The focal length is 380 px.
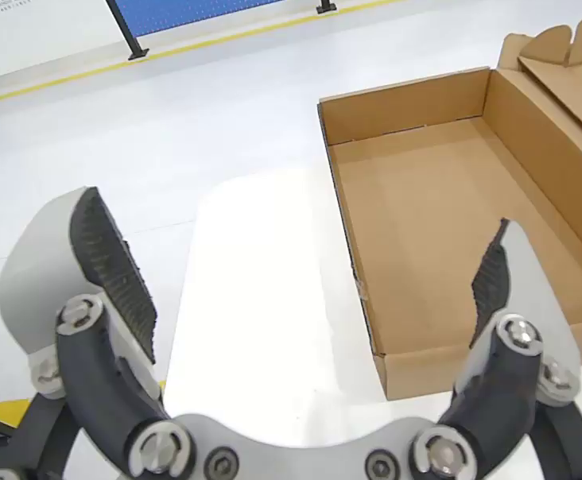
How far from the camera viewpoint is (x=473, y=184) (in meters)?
0.398

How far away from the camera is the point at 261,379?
1.038ft

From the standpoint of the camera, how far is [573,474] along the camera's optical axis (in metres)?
0.071

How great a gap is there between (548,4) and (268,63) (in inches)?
66.68

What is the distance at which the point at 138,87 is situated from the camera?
233.6cm

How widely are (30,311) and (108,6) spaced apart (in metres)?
3.291

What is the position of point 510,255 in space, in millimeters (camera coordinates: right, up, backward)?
(61, -4, -105)

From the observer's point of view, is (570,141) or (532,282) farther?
(570,141)

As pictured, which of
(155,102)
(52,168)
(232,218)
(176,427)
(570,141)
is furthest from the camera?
(155,102)

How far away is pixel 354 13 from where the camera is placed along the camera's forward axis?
2428 mm

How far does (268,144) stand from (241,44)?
1193mm

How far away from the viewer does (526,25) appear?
6.272ft

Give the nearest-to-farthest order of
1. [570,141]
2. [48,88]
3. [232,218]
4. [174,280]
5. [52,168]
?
[570,141] < [232,218] < [174,280] < [52,168] < [48,88]

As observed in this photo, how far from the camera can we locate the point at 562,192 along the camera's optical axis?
0.346 meters

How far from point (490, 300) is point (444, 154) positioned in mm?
369

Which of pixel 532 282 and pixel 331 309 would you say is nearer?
pixel 532 282

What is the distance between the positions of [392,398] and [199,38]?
2983 mm

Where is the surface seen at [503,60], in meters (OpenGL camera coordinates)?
(0.252, 0.211, -0.422)

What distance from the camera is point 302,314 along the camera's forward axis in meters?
0.348

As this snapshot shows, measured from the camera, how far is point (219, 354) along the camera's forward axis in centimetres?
33.6

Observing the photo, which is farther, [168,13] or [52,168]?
[168,13]

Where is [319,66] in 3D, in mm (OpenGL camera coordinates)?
(160, 980, -2066)

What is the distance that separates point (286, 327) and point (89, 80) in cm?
288.6
